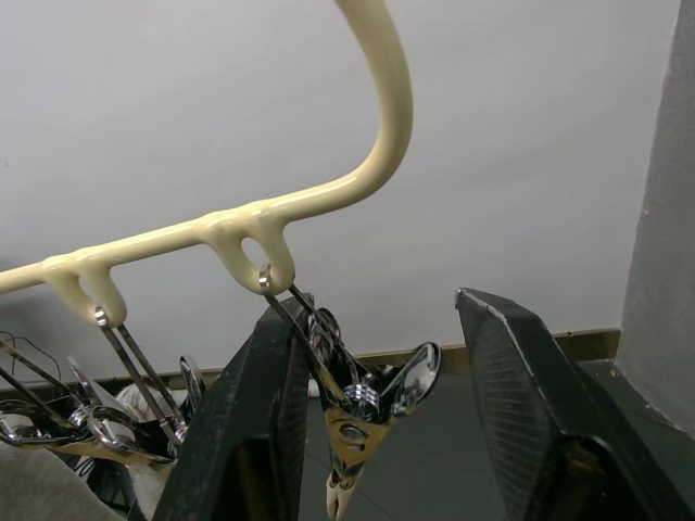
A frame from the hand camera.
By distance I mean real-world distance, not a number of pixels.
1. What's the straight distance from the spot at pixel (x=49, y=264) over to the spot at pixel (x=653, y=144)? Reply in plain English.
Taking depth into account, the spot at pixel (x=49, y=264) and the spot at pixel (x=653, y=144) are 34.1 inches apart.
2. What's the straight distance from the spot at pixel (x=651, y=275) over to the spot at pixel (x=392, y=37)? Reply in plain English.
Taking depth into account, the spot at pixel (x=651, y=275) and the spot at pixel (x=392, y=37) are 36.1 inches apart.
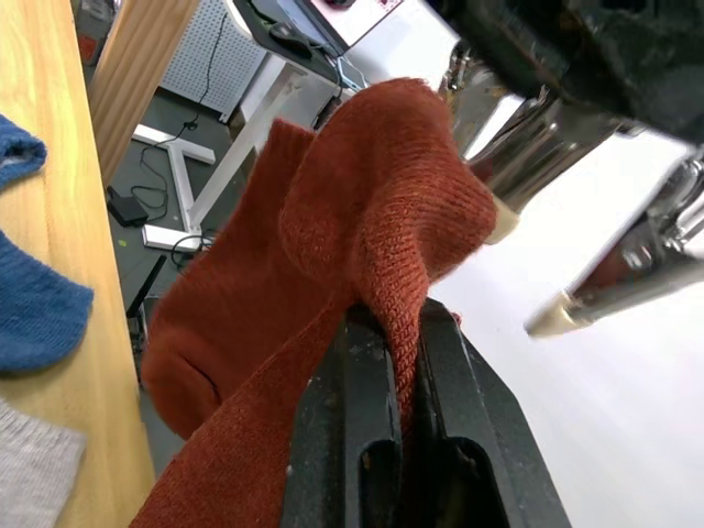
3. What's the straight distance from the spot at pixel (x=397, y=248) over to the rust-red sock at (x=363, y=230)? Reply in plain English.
Taking depth into account, the spot at pixel (x=397, y=248) and the rust-red sock at (x=363, y=230) are 0.4 inches apart.
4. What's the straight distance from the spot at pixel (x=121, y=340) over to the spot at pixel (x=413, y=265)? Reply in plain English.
Taking depth into account, the spot at pixel (x=121, y=340) and the spot at pixel (x=413, y=265) are 8.9 inches apart.
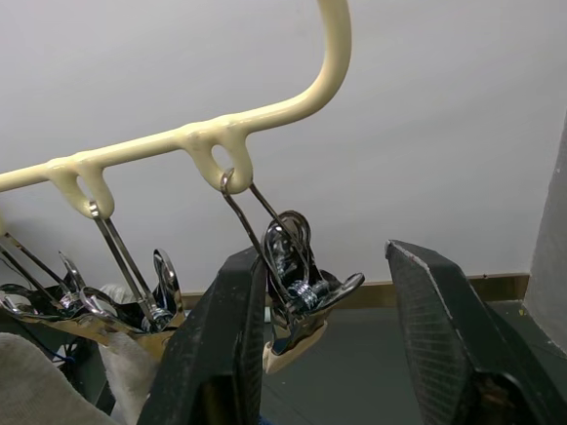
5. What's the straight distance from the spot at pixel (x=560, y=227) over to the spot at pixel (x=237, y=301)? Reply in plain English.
Taking depth into account, the spot at pixel (x=560, y=227) and the spot at pixel (x=237, y=301) are 36.6 inches apart.
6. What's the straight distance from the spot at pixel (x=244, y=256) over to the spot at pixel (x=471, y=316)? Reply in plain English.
Taking depth into account, the spot at pixel (x=244, y=256) and the spot at pixel (x=471, y=316) are 2.0 inches apart.
